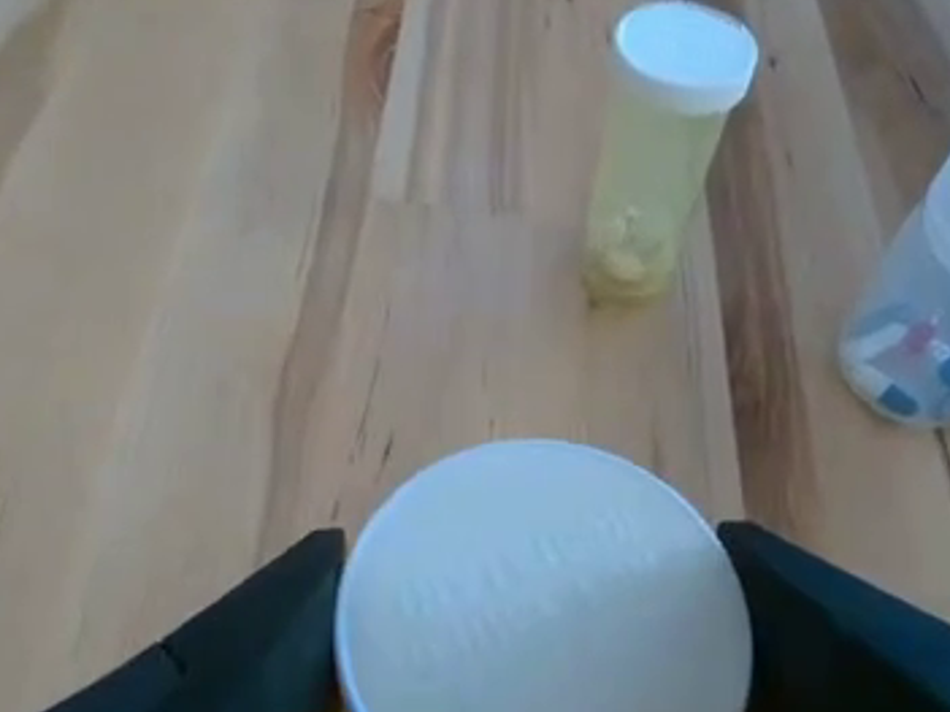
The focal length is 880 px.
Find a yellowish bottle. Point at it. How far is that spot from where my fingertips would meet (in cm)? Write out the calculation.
Where the fingertips would meet: at (538, 566), depth ≈ 10.9 cm
Yellowish bottle: at (656, 152), depth ≈ 17.3 cm
Forward = object depth - fingertip depth = 17.3 - 10.9 = 6.4 cm
Right of the fingertips ≈ 3.0 cm
Down from the fingertips ≈ -7.1 cm
Straight-line distance = sqrt(forward^2 + right^2 + down^2) = sqrt(6.4^2 + 3.0^2 + (-7.1)^2) = 10.0 cm
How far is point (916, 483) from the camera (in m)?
0.182
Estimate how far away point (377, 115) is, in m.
0.243
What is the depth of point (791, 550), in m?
0.096
